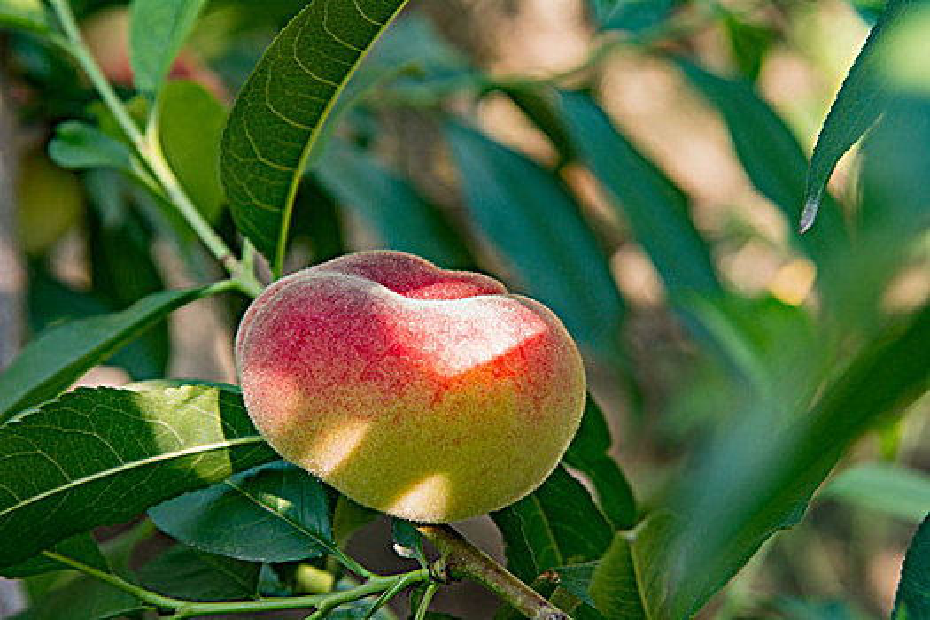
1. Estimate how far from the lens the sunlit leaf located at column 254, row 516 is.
31.3 cm
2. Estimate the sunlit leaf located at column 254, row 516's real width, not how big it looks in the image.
1.8 cm
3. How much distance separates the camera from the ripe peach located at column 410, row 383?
26.9 cm
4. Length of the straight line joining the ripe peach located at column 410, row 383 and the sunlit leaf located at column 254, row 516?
6.1 cm
